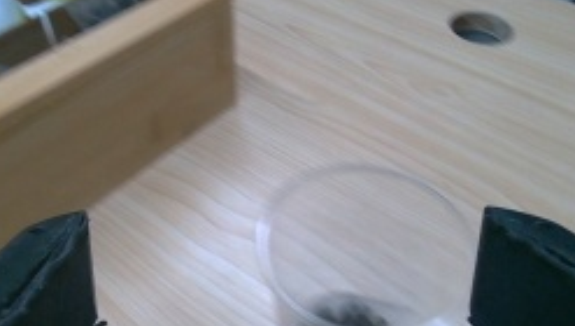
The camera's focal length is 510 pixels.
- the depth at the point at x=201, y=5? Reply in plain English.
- By my estimate, the point at x=201, y=5 is 0.285 metres from the camera.
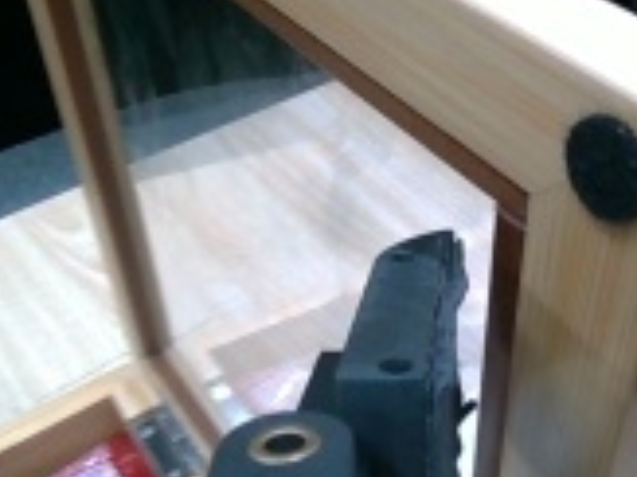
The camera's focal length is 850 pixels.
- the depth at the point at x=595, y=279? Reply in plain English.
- By my estimate, the point at x=595, y=279 is 0.077 metres from the camera.
